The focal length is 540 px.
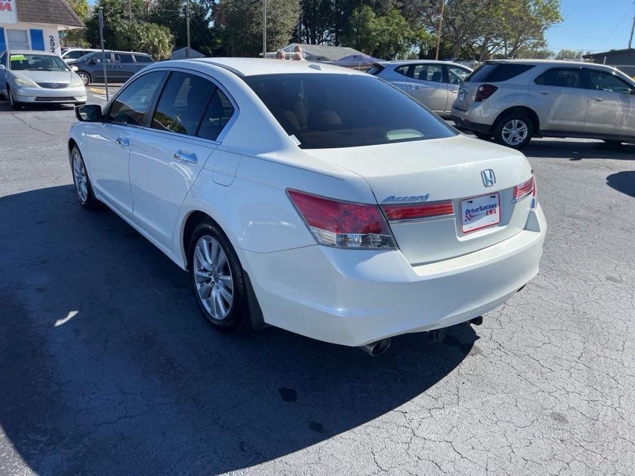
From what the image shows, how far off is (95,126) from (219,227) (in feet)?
8.88

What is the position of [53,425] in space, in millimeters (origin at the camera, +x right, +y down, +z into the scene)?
(-1309, 931, 2666)

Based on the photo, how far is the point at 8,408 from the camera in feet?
9.11

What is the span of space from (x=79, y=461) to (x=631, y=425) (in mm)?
2740

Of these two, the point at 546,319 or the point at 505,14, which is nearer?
the point at 546,319

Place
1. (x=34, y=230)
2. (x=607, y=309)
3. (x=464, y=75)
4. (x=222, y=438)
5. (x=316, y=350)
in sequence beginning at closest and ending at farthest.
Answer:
(x=222, y=438), (x=316, y=350), (x=607, y=309), (x=34, y=230), (x=464, y=75)

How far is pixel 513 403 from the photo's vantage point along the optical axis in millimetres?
2961

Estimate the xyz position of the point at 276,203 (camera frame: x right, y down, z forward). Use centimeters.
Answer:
(-21, -18, 279)

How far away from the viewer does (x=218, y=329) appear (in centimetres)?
349

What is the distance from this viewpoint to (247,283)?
3.07 metres

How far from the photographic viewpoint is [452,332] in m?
3.67

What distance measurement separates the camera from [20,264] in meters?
4.54

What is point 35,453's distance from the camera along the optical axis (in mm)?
2484

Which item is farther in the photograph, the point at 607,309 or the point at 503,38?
the point at 503,38

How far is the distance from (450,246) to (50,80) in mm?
15218

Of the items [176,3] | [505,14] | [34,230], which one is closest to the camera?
[34,230]

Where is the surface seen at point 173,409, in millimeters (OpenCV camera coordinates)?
(-753, 896, 2816)

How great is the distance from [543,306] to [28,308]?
3755 millimetres

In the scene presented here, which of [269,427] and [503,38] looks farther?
[503,38]

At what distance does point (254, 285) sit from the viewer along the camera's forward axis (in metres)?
2.97

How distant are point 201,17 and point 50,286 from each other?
2189 inches

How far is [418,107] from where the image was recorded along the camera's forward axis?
158 inches

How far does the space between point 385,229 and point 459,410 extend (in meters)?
1.10
